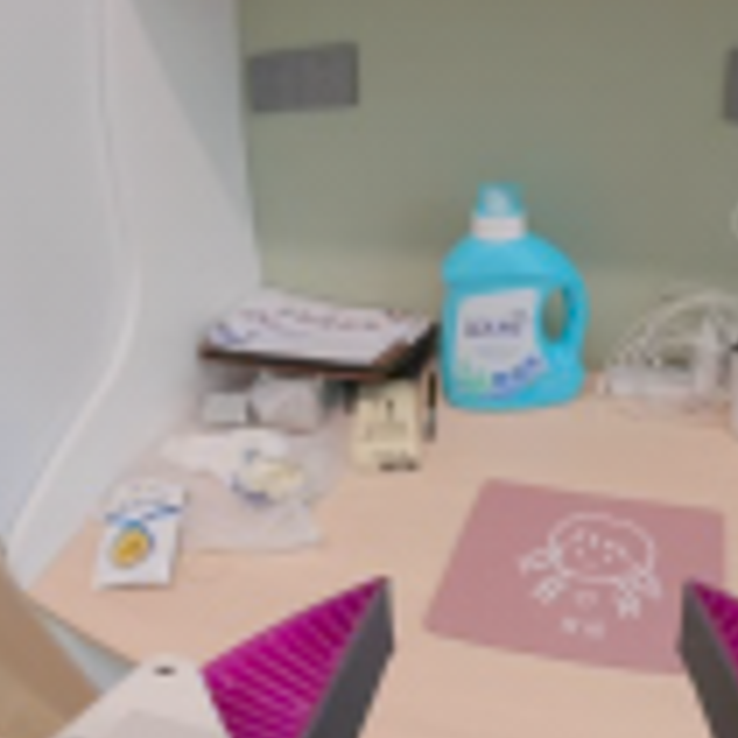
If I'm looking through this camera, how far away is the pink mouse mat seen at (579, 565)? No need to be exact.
53 cm
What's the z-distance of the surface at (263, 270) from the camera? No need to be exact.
97 cm
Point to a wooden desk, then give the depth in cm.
(172, 622), 54 cm
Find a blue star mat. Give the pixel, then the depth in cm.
no blue star mat in this image
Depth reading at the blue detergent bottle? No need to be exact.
69 cm
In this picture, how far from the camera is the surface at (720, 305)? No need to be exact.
70 cm
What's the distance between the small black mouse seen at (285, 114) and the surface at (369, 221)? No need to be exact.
no small black mouse visible
